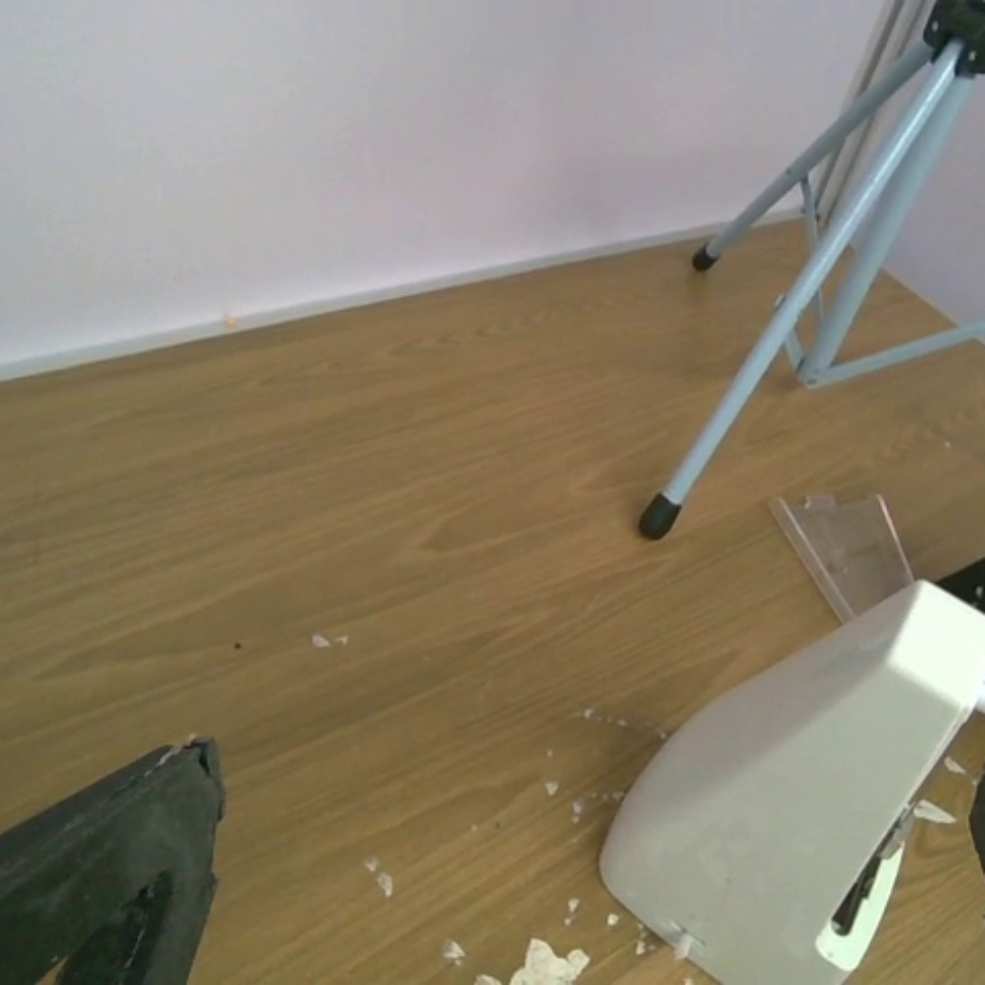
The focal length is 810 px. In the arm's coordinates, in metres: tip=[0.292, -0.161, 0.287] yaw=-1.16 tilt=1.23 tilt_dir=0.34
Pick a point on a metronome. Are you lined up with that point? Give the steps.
Metronome: pixel (805, 791)
Spot straight below the gripper: below the picture
Gap right in the picture ≈ 0.097 m
Gap up in the picture ≈ 0.069 m
Picture right, in the arm's axes = (cos(yaw), sin(yaw)) = (cos(-1.16), sin(-1.16)) = (0.399, -0.917)
Picture up, in the arm's axes = (-sin(yaw), cos(yaw)) = (0.917, 0.399)
Move = gap right * picture right + gap up * picture up = 0.097 * (0.399, -0.917) + 0.069 * (0.917, 0.399) = (0.102, -0.061) m
Target = tip + move = (0.292, -0.161) + (0.102, -0.061) = (0.394, -0.222) m
Distance to move = sqrt(0.102^2 + (-0.061)^2) = 0.119 m
Lined up (within 0.02 m)? 0.119 >= 0.02, so no
